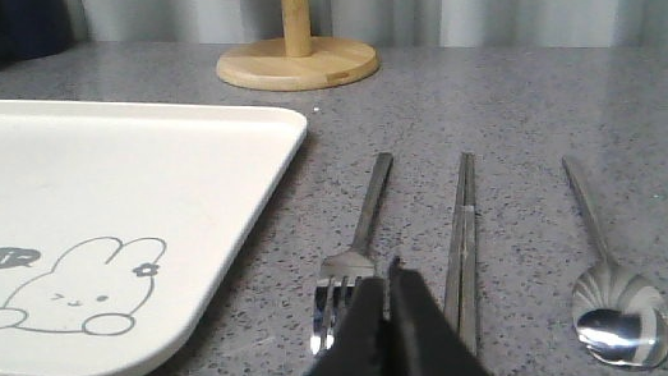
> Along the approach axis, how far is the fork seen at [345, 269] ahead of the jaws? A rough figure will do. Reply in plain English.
Around 13cm forward.
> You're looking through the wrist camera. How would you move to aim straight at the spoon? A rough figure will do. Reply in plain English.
9cm to the right and 8cm down should do it.
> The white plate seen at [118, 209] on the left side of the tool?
yes
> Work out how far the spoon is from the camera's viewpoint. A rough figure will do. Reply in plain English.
It's roughly 25cm from the lens.
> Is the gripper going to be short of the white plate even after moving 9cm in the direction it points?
yes
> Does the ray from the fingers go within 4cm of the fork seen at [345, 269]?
no
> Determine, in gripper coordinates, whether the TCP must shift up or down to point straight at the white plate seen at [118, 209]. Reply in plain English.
In the gripper frame, the vertical direction toward the white plate seen at [118, 209] is down.
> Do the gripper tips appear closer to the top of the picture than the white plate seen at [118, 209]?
No.
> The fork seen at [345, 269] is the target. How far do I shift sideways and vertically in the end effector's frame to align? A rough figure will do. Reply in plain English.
In the end effector's frame, pointing the fingers straight at the fork seen at [345, 269] calls for a shift of 2cm to the left and 7cm down.
